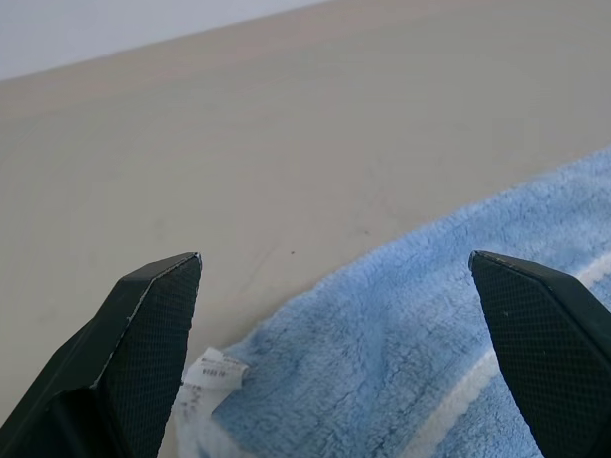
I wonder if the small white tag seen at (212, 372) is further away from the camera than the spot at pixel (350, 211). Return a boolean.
false
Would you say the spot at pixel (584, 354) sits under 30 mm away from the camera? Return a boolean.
false
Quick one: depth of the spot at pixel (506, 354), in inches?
About 3.4 in.
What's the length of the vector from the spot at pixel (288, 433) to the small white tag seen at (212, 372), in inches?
Approximately 1.4 in.
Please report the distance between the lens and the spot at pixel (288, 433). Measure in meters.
It's about 0.128 m away.
